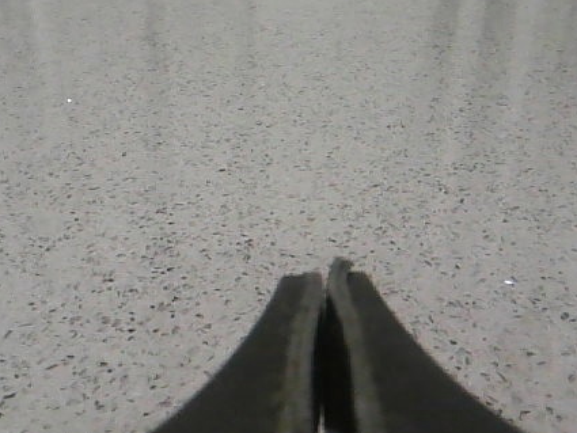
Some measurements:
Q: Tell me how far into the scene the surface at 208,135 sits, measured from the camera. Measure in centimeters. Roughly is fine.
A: 32cm
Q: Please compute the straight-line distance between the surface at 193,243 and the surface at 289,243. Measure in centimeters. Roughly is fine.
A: 4cm
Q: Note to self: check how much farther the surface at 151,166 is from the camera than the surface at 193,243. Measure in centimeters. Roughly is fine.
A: 5cm
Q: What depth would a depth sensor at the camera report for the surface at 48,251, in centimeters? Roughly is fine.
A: 25cm
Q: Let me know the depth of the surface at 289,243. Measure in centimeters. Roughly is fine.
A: 25cm
